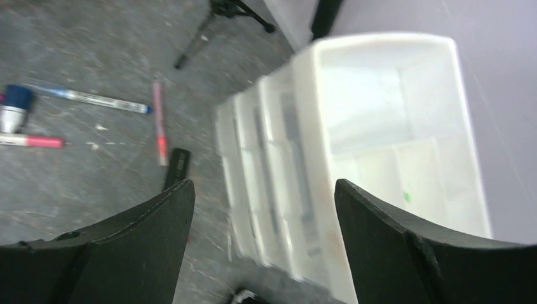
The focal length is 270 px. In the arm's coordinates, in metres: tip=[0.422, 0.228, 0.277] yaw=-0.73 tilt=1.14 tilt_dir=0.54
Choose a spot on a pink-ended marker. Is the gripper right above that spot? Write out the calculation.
Pink-ended marker: pixel (157, 85)
Going straight down, the gripper lands at: (162, 192)
Error right in the image ≈ -0.017 m
Error up in the image ≈ 0.146 m
Image right, in the arm's axes = (cos(yaw), sin(yaw)) = (cos(-0.73), sin(-0.73)) = (0.745, -0.667)
Image up, in the arm's axes = (-sin(yaw), cos(yaw)) = (0.667, 0.745)
Move = error right × image right + error up × image up = -0.017 × (0.745, -0.667) + 0.146 × (0.667, 0.745) = (0.085, 0.120) m
Goal = tip + move = (0.422, 0.228) + (0.085, 0.120) = (0.507, 0.348) m
Distance to move = √(0.085² + 0.120²) = 0.147 m
Lined up (within 0.02 m)? 0.147 ≥ 0.02, so no
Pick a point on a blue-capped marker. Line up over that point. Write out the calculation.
Blue-capped marker: pixel (17, 94)
Going straight down, the gripper lands at: (162, 192)
Error right in the image ≈ -0.157 m
Error up in the image ≈ 0.101 m
Image right, in the arm's axes = (cos(yaw), sin(yaw)) = (cos(-0.73), sin(-0.73)) = (0.745, -0.667)
Image up, in the arm's axes = (-sin(yaw), cos(yaw)) = (0.667, 0.745)
Move = error right × image right + error up × image up = -0.157 × (0.745, -0.667) + 0.101 × (0.667, 0.745) = (-0.050, 0.180) m
Goal = tip + move = (0.422, 0.228) + (-0.050, 0.180) = (0.372, 0.408) m
Distance to move = √((-0.050)² + 0.180²) = 0.187 m
Lined up to begin with (within 0.02 m)? 0.187 ≥ 0.02, so no
